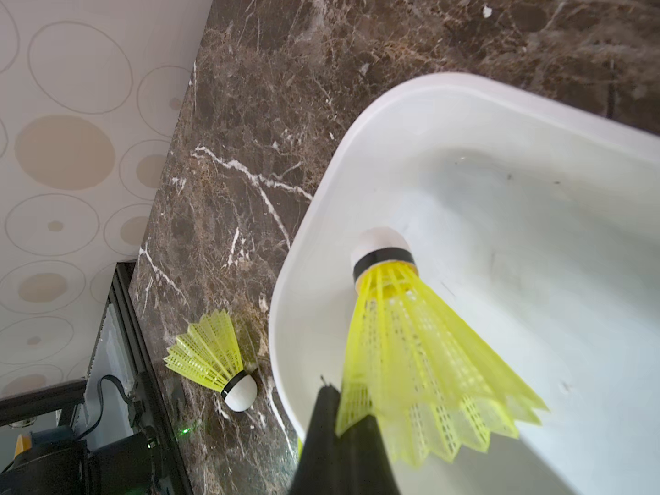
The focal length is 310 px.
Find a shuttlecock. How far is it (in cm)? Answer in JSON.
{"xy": [413, 361], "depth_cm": 8.8}
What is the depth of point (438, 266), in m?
0.175
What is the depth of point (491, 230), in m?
0.158
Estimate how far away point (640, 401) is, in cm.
12.0
